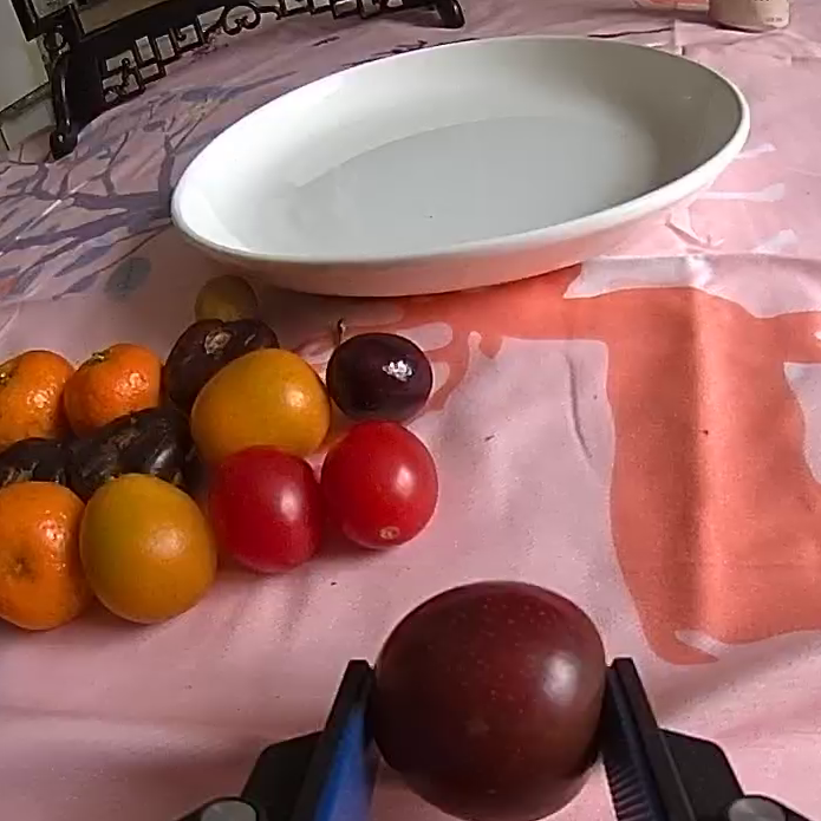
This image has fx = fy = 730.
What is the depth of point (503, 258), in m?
0.210
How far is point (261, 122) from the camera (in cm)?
33.6
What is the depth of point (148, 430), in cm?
19.8
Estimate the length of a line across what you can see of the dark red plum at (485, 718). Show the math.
Real size ≈ 3.8 cm
Edge pixels: (474, 819), (501, 581)
Size in the image = √((501 − 474)² + (819 − 581)²) = 240 px
